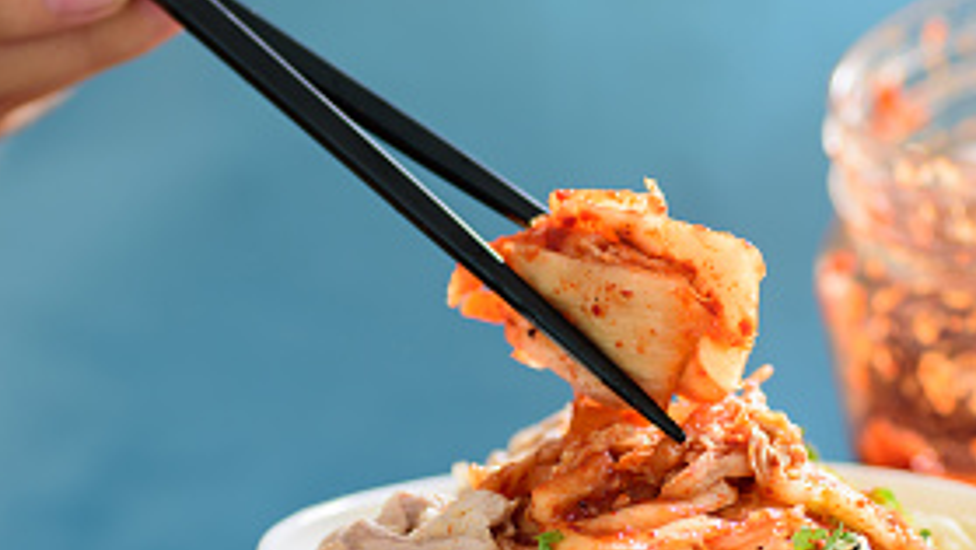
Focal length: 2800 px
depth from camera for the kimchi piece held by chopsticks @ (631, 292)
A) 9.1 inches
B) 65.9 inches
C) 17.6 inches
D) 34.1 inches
C)
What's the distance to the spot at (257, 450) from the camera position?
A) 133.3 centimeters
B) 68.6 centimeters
B)
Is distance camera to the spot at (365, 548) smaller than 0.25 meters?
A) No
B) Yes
A)
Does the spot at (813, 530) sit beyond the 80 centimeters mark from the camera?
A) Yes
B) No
B)
